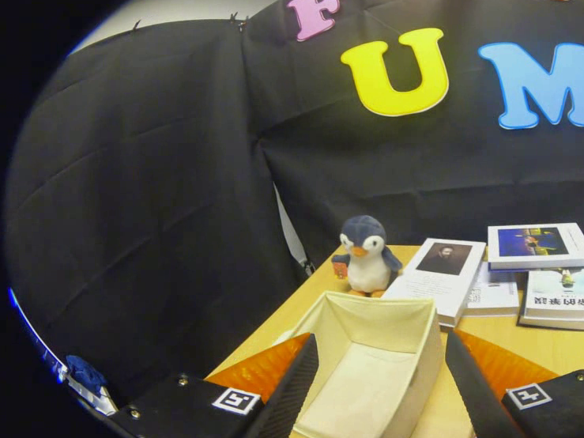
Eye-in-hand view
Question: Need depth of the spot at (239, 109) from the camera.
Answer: Approx. 0.95m

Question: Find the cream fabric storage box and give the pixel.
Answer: (373, 360)

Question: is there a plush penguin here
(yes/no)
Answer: Yes

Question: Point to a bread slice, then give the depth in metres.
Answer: Bread slice not found

